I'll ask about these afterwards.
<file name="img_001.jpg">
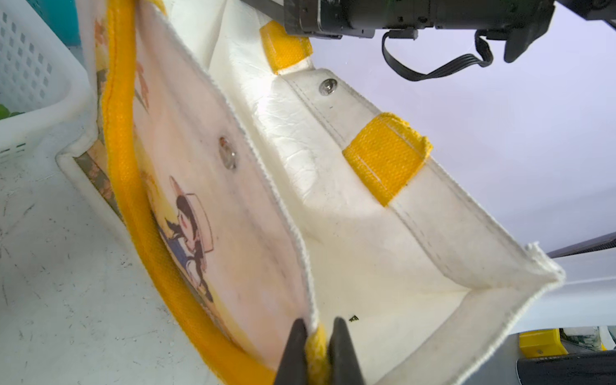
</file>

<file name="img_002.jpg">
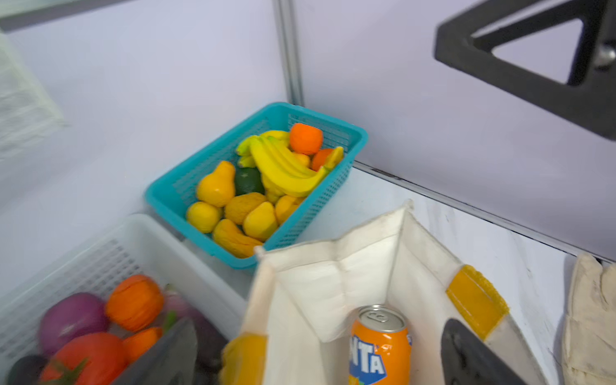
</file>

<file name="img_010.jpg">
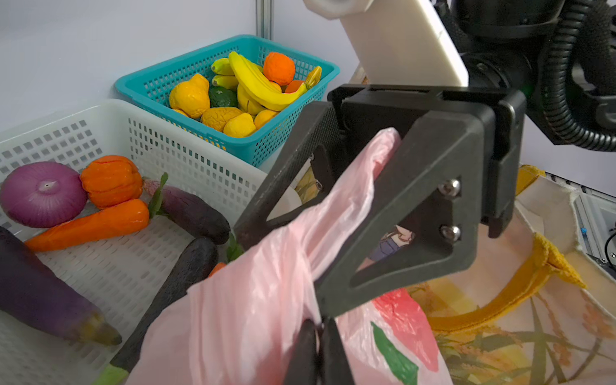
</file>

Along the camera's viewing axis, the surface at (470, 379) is 26.1 cm out.
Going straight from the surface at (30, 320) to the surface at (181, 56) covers 43.3 cm.
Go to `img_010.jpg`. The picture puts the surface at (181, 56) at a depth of 53.0 cm.
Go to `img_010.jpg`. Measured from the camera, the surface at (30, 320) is 28.2 cm away.
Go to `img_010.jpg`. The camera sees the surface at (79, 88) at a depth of 40.9 cm.
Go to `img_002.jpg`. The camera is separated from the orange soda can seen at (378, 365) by 28.3 cm.
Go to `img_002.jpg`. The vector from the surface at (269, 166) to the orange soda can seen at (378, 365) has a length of 33.4 cm.
